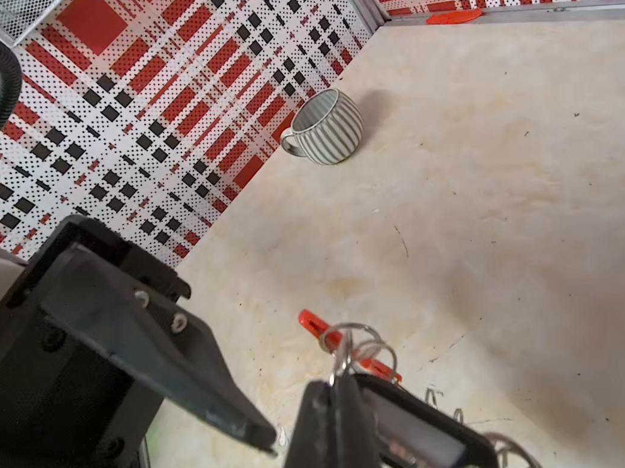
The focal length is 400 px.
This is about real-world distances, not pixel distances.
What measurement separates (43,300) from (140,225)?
665mm

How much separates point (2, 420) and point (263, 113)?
2.330 ft

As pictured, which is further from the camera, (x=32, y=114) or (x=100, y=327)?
(x=32, y=114)

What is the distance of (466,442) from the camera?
11.1 cm

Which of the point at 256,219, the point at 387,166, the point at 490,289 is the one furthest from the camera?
the point at 256,219

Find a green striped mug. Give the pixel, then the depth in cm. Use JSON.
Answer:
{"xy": [324, 124], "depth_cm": 53.8}

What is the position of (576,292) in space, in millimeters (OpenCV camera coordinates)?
(203, 41, 308)

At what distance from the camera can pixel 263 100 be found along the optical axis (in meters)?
0.78

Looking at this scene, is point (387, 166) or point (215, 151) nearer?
point (387, 166)

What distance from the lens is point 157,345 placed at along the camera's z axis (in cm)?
12.7

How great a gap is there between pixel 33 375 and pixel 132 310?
3.9cm

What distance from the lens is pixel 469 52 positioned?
53.8 cm

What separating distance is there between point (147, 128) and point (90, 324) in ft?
2.11

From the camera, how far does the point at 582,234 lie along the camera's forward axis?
32.5 cm

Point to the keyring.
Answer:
(354, 336)

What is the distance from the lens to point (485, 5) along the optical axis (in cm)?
61.0

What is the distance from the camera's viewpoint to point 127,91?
665 mm

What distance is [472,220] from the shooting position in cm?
39.8

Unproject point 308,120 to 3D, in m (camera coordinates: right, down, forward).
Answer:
(-0.005, -0.166, 0.606)
